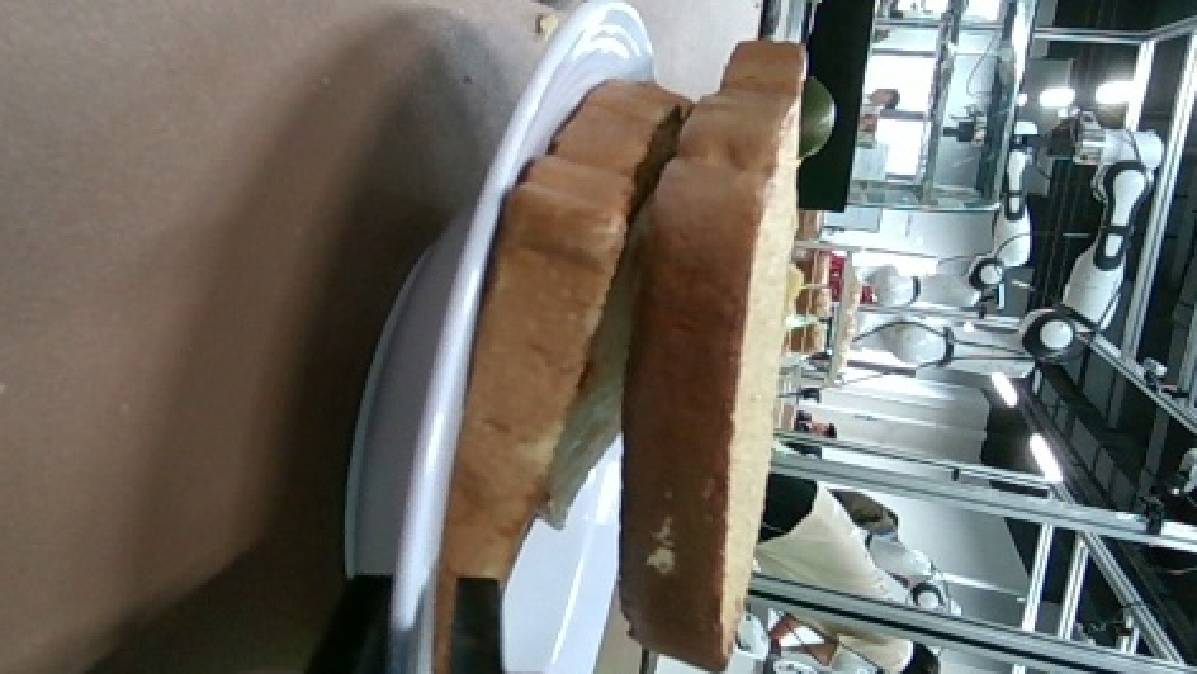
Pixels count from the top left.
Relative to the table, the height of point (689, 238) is 63 millimeters.
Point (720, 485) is 73 millimeters above the table.
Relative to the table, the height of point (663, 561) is 64 millimeters.
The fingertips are 31 millimeters off the table.
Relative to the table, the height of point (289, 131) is 0 millimeters.
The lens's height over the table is 83 millimeters.
